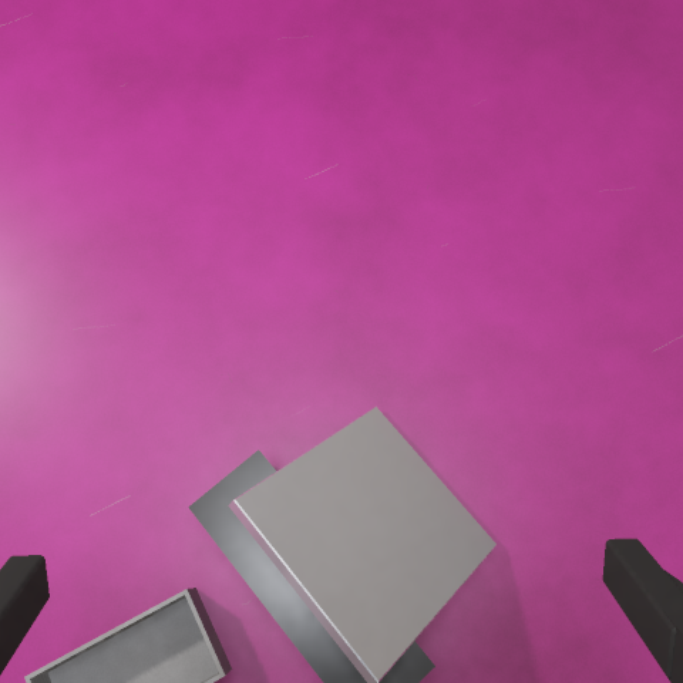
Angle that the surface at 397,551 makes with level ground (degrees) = 37
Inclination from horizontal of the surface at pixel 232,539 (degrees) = 0
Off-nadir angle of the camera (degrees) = 17
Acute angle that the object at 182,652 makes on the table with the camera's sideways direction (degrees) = 28
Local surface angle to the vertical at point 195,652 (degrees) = 90
